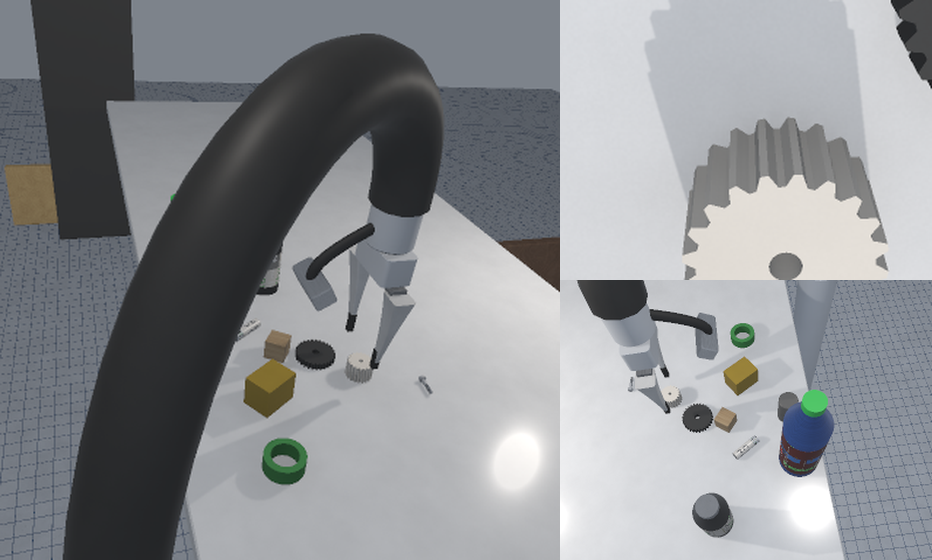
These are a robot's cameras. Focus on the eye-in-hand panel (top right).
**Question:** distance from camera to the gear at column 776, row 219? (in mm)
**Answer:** It's roughly 141 mm from the lens.

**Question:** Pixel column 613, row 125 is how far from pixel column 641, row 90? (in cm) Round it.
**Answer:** The distance is about 1 cm.

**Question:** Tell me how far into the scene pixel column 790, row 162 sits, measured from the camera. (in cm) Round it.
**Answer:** 14 cm.

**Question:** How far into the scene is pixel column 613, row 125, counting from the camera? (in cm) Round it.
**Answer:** Depth: 16 cm.

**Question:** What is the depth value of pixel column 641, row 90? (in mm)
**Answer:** Pixel column 641, row 90 sits about 157 mm away.

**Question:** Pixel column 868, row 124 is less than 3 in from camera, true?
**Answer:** No

